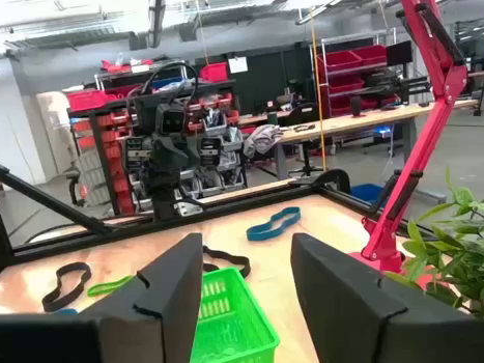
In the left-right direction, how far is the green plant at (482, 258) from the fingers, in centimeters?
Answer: I'd say 17.4 cm to the right.
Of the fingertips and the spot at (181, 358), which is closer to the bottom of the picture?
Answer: The spot at (181, 358) is nearer the bottom of the picture than the fingertips.
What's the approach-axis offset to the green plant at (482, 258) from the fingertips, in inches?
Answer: About 4.0 in along the axis.
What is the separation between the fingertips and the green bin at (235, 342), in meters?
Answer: approx 0.298 m
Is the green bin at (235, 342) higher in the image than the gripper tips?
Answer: No.
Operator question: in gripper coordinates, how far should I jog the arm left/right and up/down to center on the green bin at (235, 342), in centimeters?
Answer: It's 1.4 cm to the right and 23.2 cm down in the gripper's frame.
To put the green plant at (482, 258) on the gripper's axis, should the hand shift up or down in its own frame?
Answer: Move the gripper down.
